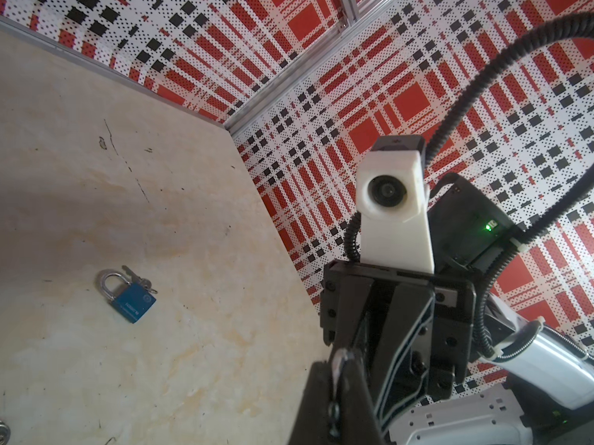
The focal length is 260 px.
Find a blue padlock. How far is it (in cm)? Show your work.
Pixel: (134, 301)
Endpoints: (106, 270), (147, 309)
Size in pixels = sqrt((147 - 106)**2 + (309 - 270)**2) = 57 px
Physical size ~ 6.5 cm
Depth = focal length * physical size / size in pixels = 260 * 6.5 / 57 = 29.6 cm
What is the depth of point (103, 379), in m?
0.27
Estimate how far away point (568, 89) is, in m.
0.58
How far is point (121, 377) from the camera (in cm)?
28.1
